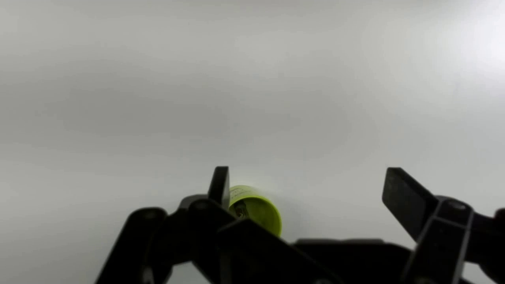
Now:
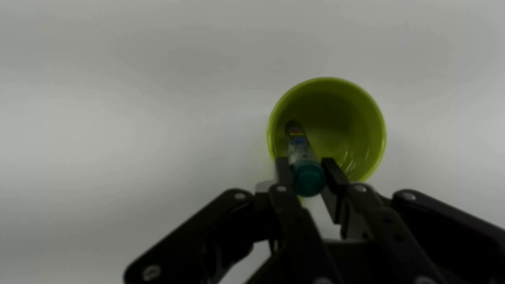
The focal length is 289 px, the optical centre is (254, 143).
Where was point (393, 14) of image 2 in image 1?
[281, 117]
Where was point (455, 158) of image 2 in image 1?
[315, 205]
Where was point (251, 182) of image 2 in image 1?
hidden
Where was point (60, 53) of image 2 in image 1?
[36, 148]
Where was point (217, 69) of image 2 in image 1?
[166, 156]
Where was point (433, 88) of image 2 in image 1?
[304, 164]
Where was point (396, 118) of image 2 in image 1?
[283, 183]
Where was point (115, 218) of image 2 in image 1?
[97, 266]
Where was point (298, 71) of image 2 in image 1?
[222, 156]
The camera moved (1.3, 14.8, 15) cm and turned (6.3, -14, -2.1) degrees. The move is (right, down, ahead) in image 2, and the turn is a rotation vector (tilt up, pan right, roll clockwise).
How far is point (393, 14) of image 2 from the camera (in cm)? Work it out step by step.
Match in image 1: (281, 117)
Lens distortion: small
Corrected for the turn = (281, 117) rotated by (-6.3, 14, 2.1) degrees = (356, 151)
Shift in y = 151 - 14 = 137 px
Pixels from centre = 151 - 143 = 8 px
Depth = (focal length * move down - pixels from centre * move ahead) / shift = (289 * 14.8 - 8 * 15) / 137 = (4277.2 - 120) / 137 = 4157.2 / 137 = 30.3 cm
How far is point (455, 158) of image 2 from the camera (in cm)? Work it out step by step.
Match in image 1: (315, 205)
Lens distortion: small
Corrected for the turn = (315, 205) rotated by (-6.3, 14, 2.1) degrees = (395, 250)
Shift in y = 250 - 158 = 92 px
Pixels from centre = 250 - 143 = 107 px
Depth = (focal length * move down - pixels from centre * move ahead) / shift = (289 * 14.8 - 107 * 15) / 92 = (4277.2 - 1605) / 92 = 2672.2 / 92 = 29.0 cm
